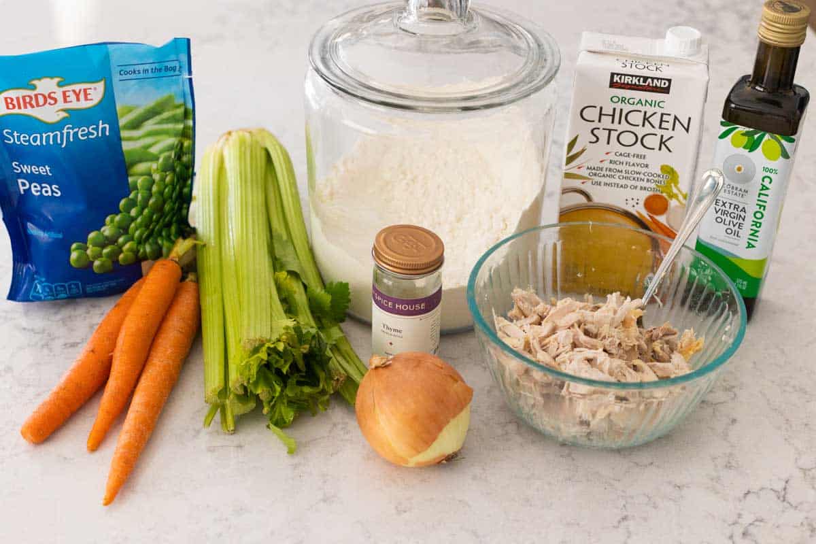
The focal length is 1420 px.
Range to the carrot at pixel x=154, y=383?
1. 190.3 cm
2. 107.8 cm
2

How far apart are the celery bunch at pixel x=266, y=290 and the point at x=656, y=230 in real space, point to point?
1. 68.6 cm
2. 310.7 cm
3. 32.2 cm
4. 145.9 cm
3

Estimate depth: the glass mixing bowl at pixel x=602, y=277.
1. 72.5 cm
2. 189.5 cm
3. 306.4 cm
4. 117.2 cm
4

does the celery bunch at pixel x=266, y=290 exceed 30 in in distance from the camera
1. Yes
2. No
1

